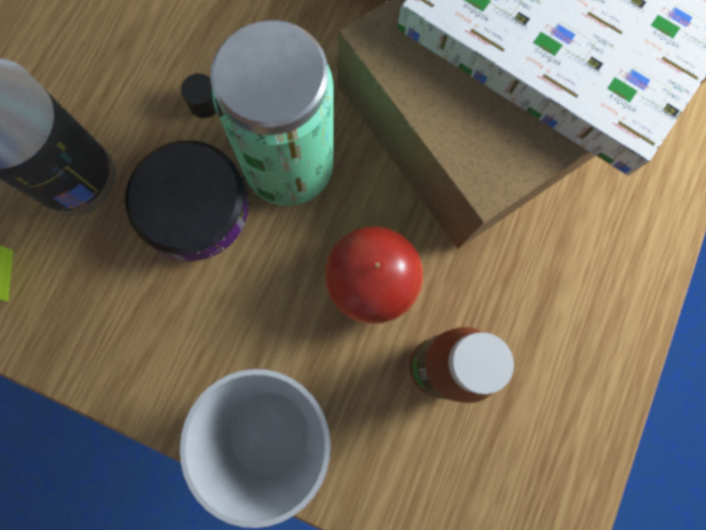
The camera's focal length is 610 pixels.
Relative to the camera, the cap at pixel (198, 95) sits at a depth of 45 centimeters.
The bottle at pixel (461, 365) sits 31 centimeters from the camera.
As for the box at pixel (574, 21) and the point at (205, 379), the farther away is the point at (205, 379).
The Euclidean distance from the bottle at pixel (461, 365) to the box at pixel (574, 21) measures 23 centimeters.
